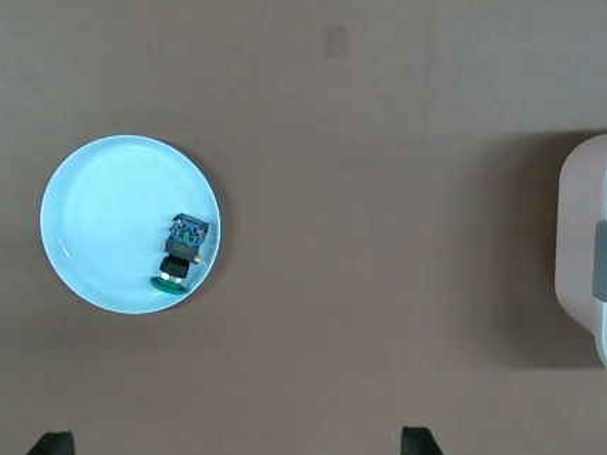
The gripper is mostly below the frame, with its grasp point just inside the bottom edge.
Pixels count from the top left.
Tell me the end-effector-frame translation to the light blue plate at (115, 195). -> 6.1in left, then 2.5in up, then 16.2in forward
